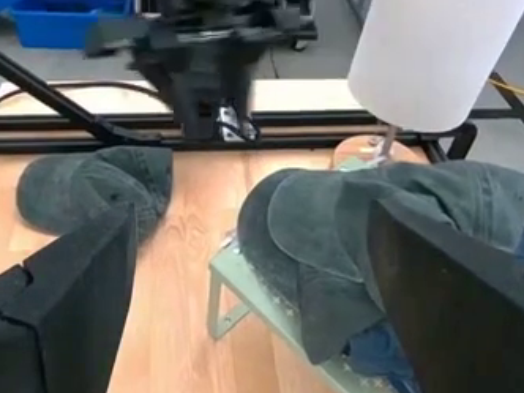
Question: How deep is the hats at (322, 231) relative to the fingertips, in the gripper's pointing direction? Use a full sentence.
Answer: For the fingertips to be even with the hats at (322, 231), the arm must advance 11.2 inches.

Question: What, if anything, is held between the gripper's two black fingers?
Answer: Nothing appears to be held between the gripper's fingers.

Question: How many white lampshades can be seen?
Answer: Just one

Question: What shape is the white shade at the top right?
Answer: It is roughly a cylinder, like a drum.

Question: Is the hats at (322, 231) left or right of the robot hand? Use a full sentence.
Answer: In the photo, the hats at (322, 231) are found to the right of the gripper.

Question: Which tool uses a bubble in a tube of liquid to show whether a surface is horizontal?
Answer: A spirit level

